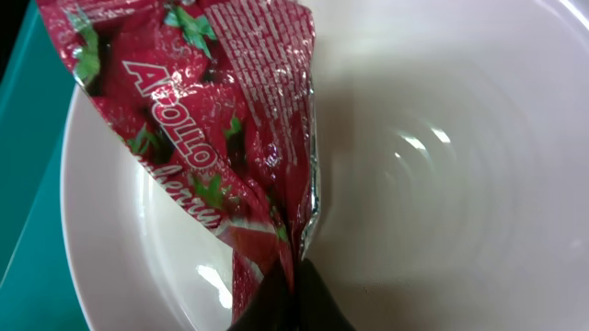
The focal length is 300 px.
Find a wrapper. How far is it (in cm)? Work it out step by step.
Location: (189, 68)
Opposite edges: (139, 161), (313, 45)
Span in the image = √((313 − 139)² + (161 − 45)²) = 209 px
Actual span ≈ 5.5 cm
Depth = focal length × actual span / span in the image = 300 × 5.5 / 209 = 7.9 cm
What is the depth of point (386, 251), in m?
0.10
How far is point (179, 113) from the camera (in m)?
0.08
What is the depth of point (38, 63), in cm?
10.6
